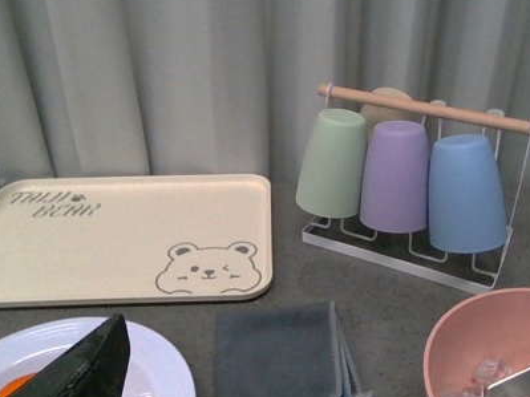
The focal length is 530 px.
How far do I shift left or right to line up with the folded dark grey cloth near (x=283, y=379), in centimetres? Left by 1.7 centimetres.
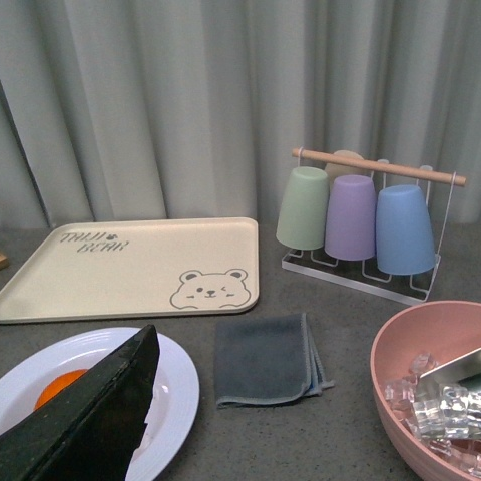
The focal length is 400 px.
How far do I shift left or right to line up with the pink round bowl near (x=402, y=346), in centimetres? Right by 11.6 centimetres.
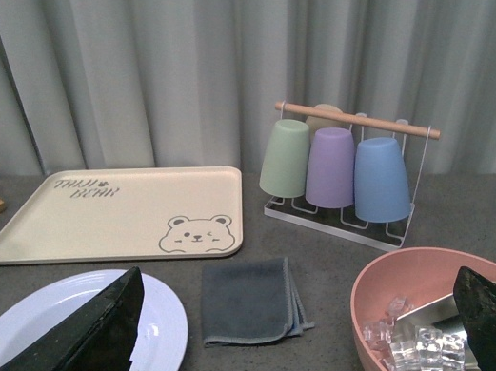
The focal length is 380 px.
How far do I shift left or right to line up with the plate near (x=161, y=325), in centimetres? Left by 11.9 centimetres.
